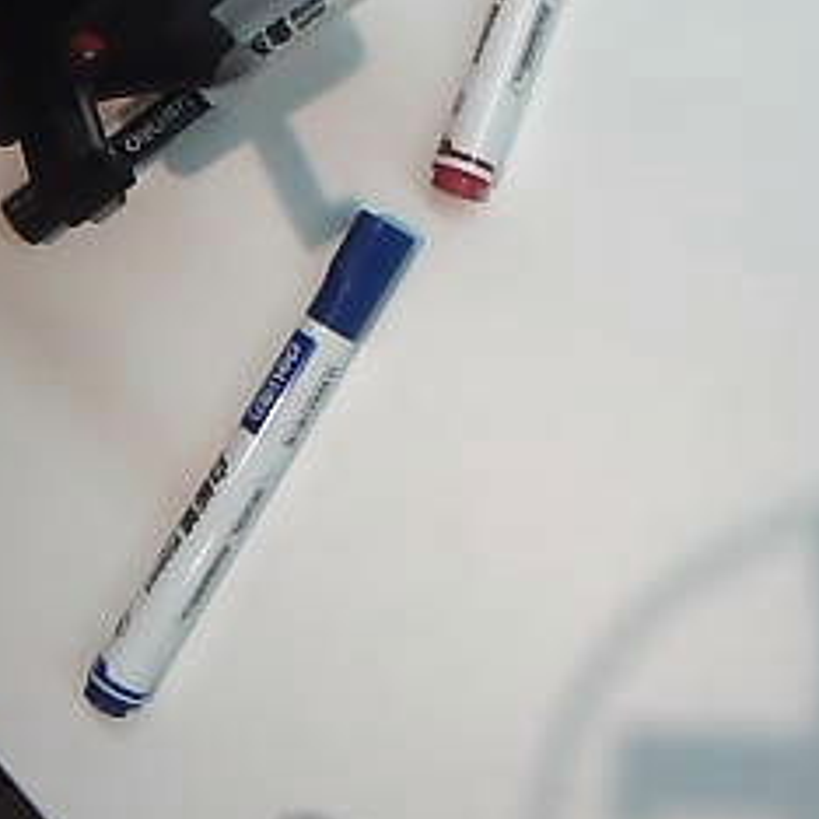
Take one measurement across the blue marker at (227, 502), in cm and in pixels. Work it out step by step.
Physical span ≈ 14.4 cm
Opposite edges: (105, 712), (391, 223)
Span in pixels = √((391 - 105)² + (712 - 223)²) = 566 px
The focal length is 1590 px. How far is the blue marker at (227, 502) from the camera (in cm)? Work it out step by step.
Depth = focal length × physical span / span in pixels = 1590 × 14.4 / 566 = 40.5 cm
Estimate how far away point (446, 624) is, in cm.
39.6
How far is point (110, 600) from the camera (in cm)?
42.1
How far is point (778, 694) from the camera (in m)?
0.372
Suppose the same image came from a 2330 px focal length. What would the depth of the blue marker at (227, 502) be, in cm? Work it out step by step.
Depth = focal length × physical span / span in pixels = 2330 × 14.4 / 566 = 59.3 cm
